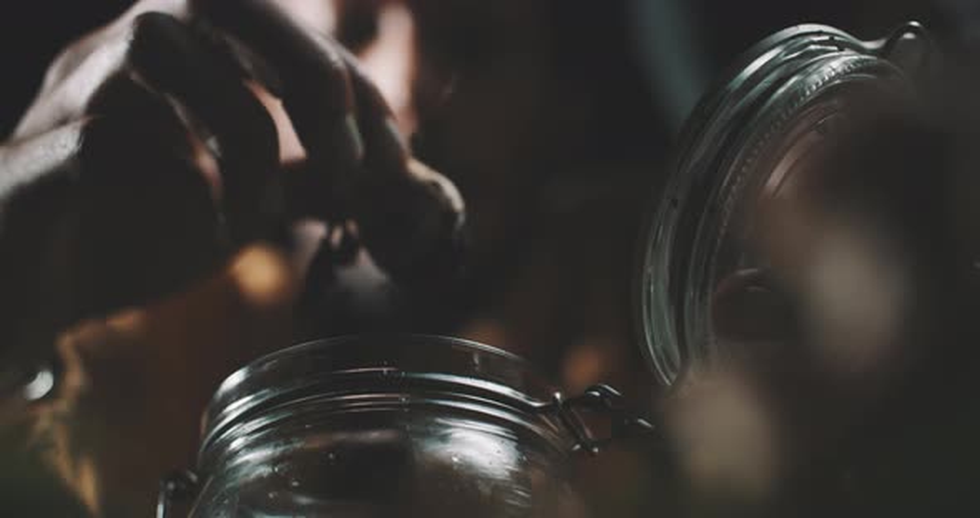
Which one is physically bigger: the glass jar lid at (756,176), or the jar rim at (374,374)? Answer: The glass jar lid
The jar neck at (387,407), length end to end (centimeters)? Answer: 8.8 centimeters
